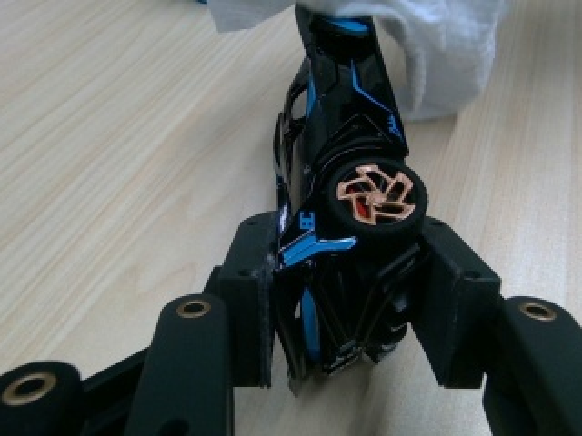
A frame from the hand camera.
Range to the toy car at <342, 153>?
About 3.3 inches
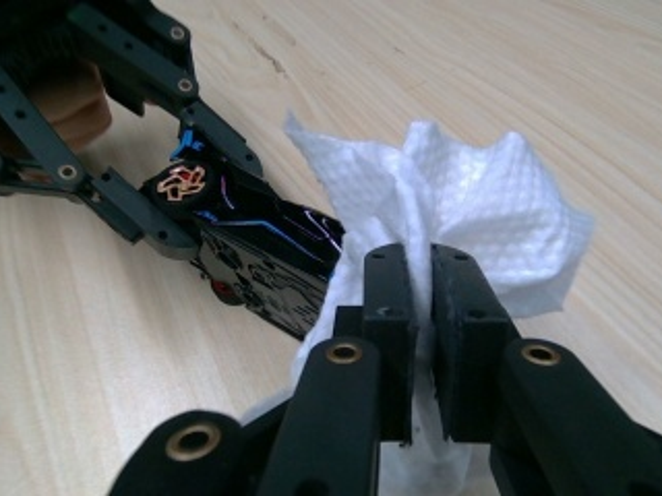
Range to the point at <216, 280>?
About 7.5 inches
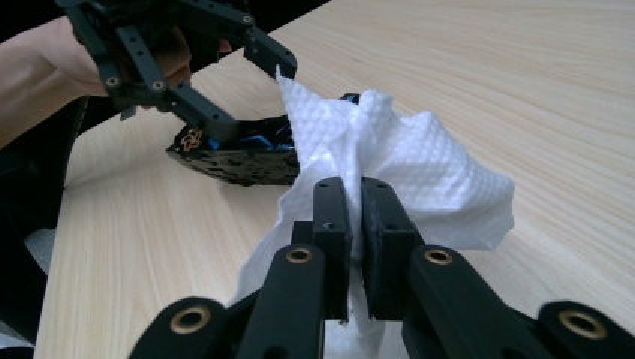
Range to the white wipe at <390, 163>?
About 4.6 inches
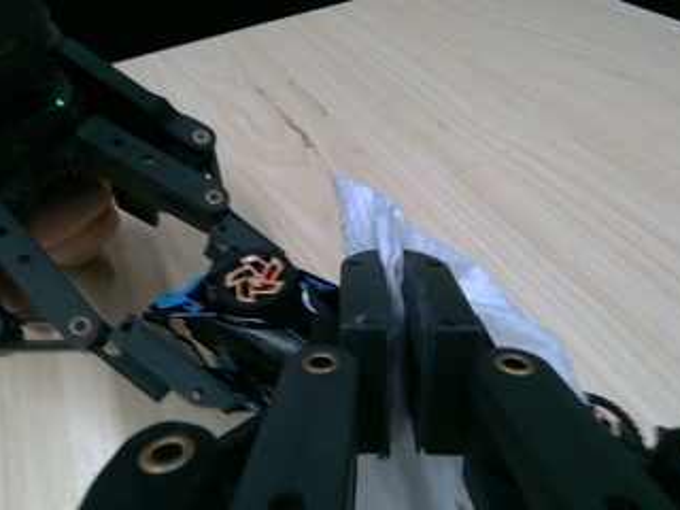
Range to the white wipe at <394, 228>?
About 3.8 inches
